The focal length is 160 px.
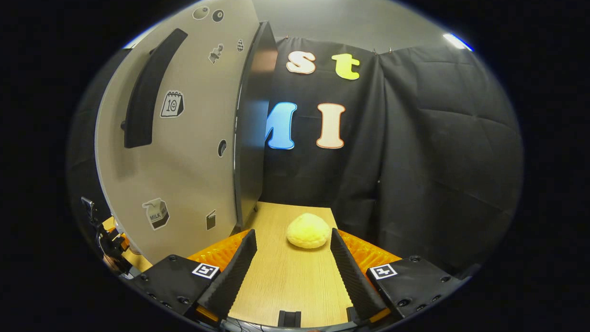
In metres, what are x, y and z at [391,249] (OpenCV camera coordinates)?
(0.583, 0.561, 0.654)

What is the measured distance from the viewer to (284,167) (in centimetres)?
90.4

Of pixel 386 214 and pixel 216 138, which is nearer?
pixel 216 138

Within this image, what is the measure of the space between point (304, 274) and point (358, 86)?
1.201 m

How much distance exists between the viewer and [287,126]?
85.1cm

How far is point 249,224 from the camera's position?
0.615m

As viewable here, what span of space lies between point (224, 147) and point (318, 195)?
0.760 metres

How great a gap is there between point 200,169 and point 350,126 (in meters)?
0.896

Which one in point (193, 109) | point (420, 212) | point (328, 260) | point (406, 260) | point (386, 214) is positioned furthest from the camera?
point (386, 214)

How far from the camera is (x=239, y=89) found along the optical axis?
0.346 meters

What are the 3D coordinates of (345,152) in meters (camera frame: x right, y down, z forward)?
(0.317, -0.099, 0.926)

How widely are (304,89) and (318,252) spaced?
3.203 feet

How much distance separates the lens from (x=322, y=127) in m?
0.889

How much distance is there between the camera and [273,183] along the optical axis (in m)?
0.918

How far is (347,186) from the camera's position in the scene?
93.5 cm

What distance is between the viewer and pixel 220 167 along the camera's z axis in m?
0.322

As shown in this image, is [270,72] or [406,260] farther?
[270,72]

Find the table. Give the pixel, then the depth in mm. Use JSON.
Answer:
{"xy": [283, 280], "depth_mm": 323}

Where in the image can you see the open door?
[179, 137]
